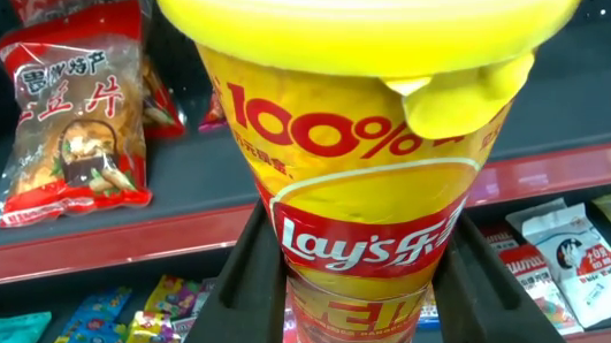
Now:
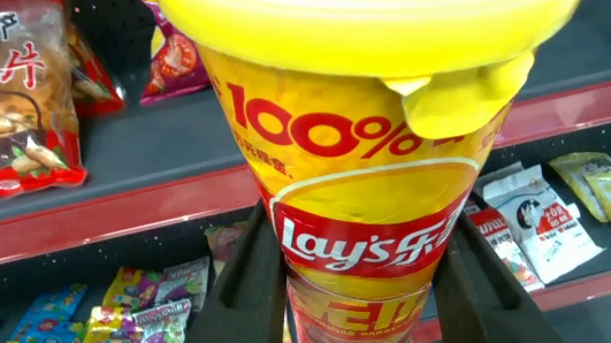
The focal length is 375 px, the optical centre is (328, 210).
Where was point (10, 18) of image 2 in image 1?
[99, 55]
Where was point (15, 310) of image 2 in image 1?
[67, 306]
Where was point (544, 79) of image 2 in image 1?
[590, 130]
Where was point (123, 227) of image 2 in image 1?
[180, 247]
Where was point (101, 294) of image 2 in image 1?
[144, 299]
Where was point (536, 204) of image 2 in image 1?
[578, 244]
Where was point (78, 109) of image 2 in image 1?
[146, 134]
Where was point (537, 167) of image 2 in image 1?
[581, 205]
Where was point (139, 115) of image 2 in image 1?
[198, 141]
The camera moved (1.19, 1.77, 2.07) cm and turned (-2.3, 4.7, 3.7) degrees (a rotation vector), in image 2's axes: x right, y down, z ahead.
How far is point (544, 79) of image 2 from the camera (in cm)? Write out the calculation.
Same point in image 1: (590, 130)
Lens distortion: small
With the camera's turn undone = (590, 130) rotated by (2.3, -4.7, -3.7) degrees = (543, 103)
Disparity in y = 103 - 79 = 24 px
Pixels from centre = 103 - 210 = -107 px
Depth = (focal length * move down - pixels from centre * move ahead) / disparity = (375 * 1.77 - (-107) * 2.07) / 24 = (663.75 - (-221.49)) / 24 = 885.24 / 24 = 36.9 cm
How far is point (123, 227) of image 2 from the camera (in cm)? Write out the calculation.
Same point in image 1: (180, 247)
Lens distortion: small
With the camera's turn undone = (180, 247) rotated by (2.3, -4.7, -3.7) degrees = (146, 244)
Disparity in x = 146 - 123 = 23 px
Pixels from centre = 146 - 328 = -182 px
Depth = (focal length * move right - pixels from centre * move ahead) / disparity = (375 * 1.19 - (-182) * 2.07) / 23 = (446.25 - (-376.74)) / 23 = 822.99 / 23 = 35.8 cm
